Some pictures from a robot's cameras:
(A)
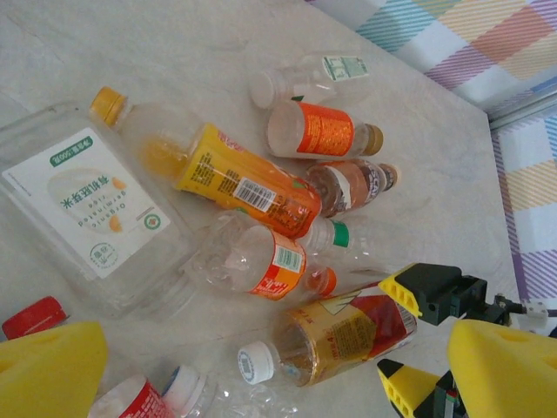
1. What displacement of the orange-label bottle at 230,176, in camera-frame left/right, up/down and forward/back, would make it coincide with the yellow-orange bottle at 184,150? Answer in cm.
3 cm left, 2 cm up, 1 cm back
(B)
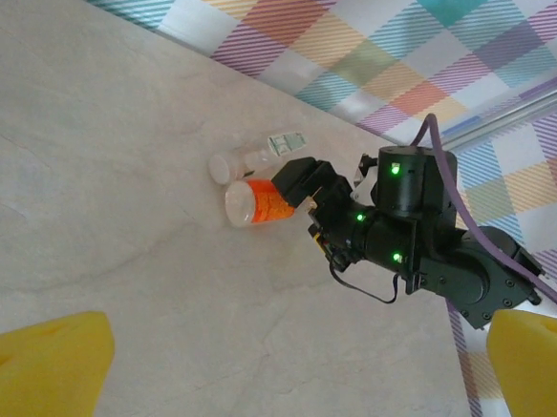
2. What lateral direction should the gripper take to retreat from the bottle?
right
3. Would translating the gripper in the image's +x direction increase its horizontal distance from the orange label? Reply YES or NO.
YES
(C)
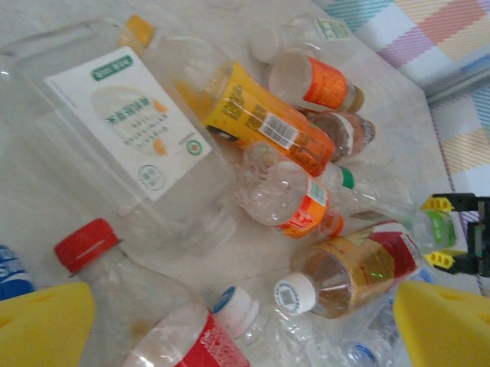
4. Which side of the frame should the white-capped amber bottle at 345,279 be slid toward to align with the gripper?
left
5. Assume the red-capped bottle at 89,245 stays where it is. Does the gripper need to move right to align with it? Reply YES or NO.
NO
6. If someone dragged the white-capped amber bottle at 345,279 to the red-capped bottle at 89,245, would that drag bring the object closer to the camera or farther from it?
closer
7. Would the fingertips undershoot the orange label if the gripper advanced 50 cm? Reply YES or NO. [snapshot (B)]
NO
